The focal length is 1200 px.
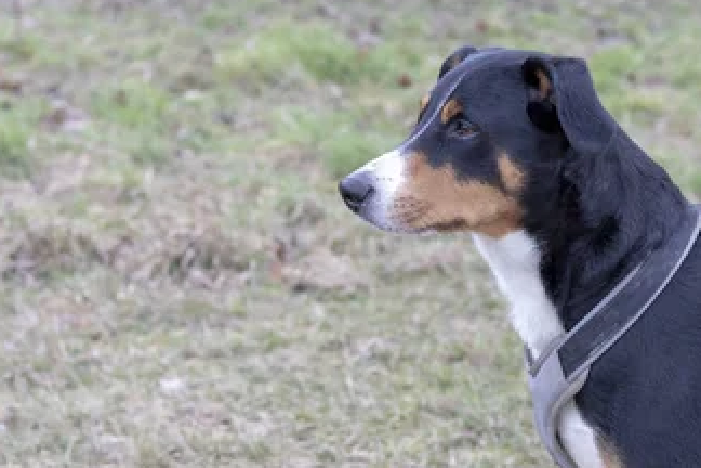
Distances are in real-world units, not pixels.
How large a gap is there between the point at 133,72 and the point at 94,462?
4.55 meters

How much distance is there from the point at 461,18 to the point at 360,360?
20.0 feet

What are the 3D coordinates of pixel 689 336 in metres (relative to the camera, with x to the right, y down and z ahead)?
(0.76, 0.23, 2.70)

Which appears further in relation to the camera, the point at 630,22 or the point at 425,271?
the point at 630,22

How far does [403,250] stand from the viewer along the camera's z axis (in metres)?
6.12

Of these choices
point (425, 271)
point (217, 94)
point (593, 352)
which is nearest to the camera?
point (593, 352)

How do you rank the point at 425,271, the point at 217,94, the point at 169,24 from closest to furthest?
the point at 425,271
the point at 217,94
the point at 169,24

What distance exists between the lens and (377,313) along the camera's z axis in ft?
18.1

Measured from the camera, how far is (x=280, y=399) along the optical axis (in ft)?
15.6

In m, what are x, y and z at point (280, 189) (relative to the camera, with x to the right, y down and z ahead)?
(-0.38, -0.24, 6.57)

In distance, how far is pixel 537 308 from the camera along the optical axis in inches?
114

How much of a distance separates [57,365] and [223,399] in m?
0.73

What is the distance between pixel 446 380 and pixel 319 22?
5516 millimetres

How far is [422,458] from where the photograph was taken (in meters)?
4.33

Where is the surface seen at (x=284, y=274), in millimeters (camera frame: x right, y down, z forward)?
(-315, 191, 5798)

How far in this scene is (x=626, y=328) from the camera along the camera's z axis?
271cm

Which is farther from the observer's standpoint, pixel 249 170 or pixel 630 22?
pixel 630 22

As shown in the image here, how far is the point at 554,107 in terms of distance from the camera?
2.87m

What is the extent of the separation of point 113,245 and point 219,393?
138 cm

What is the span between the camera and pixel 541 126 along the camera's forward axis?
114 inches

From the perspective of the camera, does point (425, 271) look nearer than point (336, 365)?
No

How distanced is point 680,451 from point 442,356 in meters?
2.50

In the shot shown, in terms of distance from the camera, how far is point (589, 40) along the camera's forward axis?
10125mm
